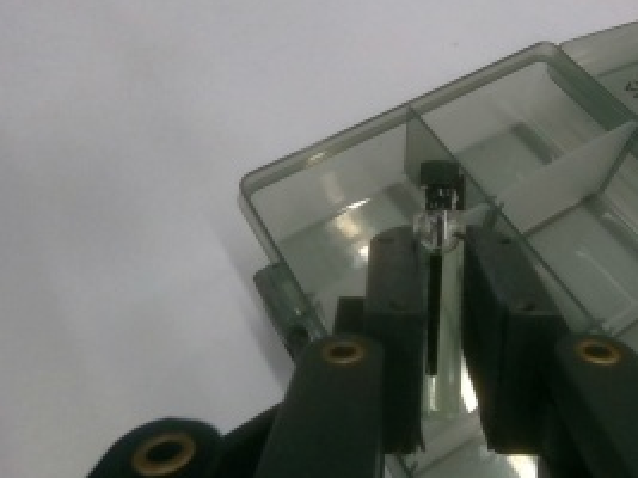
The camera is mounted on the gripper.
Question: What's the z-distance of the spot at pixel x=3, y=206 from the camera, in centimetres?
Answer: 22.4 centimetres

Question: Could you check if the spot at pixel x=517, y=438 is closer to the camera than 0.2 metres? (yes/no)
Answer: yes

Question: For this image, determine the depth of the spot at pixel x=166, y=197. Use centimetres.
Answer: 21.8 centimetres

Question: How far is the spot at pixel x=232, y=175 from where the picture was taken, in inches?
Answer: 8.7 inches

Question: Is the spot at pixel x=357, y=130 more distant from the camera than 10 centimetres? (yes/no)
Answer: yes

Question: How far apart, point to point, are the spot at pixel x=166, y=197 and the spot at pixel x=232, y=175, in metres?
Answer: 0.028 metres

